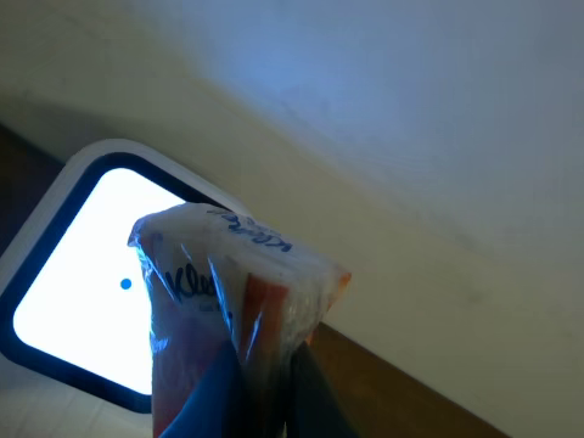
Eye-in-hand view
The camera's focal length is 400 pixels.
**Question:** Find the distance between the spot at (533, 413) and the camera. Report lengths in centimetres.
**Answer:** 31.4 centimetres

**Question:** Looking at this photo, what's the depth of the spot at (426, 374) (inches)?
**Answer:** 12.3 inches

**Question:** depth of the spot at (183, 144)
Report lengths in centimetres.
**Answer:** 21.1 centimetres

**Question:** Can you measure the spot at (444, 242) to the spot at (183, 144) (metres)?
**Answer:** 0.150 metres

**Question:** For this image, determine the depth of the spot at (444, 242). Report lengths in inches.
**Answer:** 8.6 inches

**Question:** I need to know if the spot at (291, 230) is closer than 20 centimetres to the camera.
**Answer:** no

